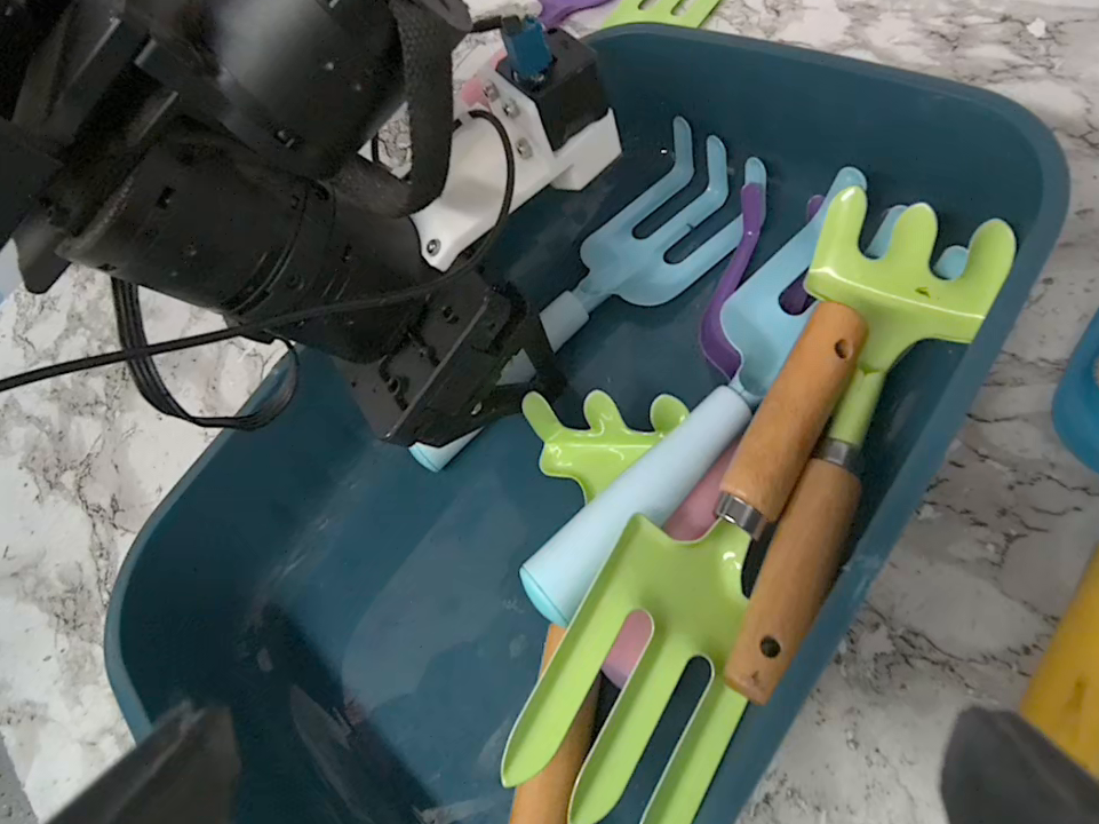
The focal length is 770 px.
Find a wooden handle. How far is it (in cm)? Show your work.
Position in the image: (803, 556)
Endpoints: (743, 693), (842, 468)
Apparent size = √((842 - 743)² + (693 - 468)²) = 246 px
Physical size ≈ 7.8 cm
Depth = focal length × physical size / apparent size = 770 × 7.8 / 246 = 24.4 cm
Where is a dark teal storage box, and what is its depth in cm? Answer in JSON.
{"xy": [315, 595], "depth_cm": 35.2}
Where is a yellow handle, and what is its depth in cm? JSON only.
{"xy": [1077, 690], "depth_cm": 22.2}
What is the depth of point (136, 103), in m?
0.186
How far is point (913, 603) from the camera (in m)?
0.268
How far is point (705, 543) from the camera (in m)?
0.267
